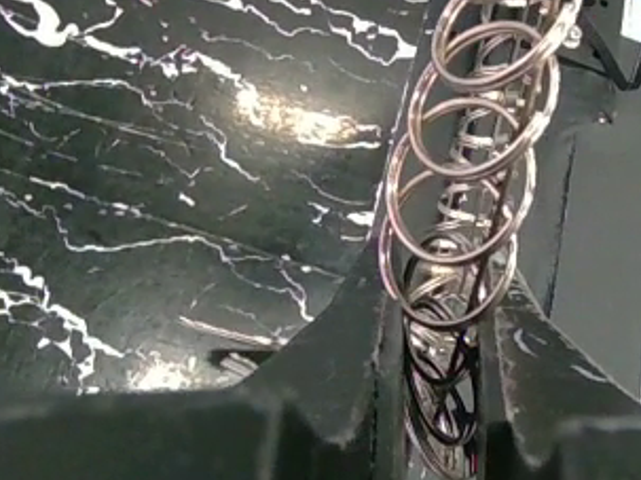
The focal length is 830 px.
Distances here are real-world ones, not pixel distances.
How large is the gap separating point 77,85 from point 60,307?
108 millimetres

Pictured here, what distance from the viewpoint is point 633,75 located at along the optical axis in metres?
0.48

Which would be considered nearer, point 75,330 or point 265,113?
point 75,330

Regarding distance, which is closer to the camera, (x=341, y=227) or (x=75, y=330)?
(x=75, y=330)

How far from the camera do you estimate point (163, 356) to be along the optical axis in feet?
1.27

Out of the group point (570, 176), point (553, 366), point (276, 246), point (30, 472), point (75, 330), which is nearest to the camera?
point (30, 472)

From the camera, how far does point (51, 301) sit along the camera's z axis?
38.4 centimetres

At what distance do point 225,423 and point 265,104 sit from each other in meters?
0.40

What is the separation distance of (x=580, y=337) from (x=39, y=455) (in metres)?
0.42

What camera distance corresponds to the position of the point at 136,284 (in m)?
0.39

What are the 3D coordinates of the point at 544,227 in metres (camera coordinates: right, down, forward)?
(0.123, -0.006, 0.442)

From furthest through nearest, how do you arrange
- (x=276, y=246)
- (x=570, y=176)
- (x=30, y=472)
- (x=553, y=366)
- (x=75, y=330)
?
(x=570, y=176), (x=276, y=246), (x=75, y=330), (x=553, y=366), (x=30, y=472)

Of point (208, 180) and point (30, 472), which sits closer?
point (30, 472)

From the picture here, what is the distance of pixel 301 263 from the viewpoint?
412 mm

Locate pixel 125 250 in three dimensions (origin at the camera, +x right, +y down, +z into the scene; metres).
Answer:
(-0.087, 0.004, 0.397)

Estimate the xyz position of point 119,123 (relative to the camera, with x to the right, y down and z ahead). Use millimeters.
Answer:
(-95, -57, 413)

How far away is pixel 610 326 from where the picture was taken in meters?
0.43

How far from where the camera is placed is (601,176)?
458mm

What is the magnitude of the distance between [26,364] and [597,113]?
0.33 meters

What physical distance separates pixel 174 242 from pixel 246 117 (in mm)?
74

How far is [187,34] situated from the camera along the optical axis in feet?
1.42

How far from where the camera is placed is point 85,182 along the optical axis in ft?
1.32

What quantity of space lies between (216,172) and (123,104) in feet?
0.18
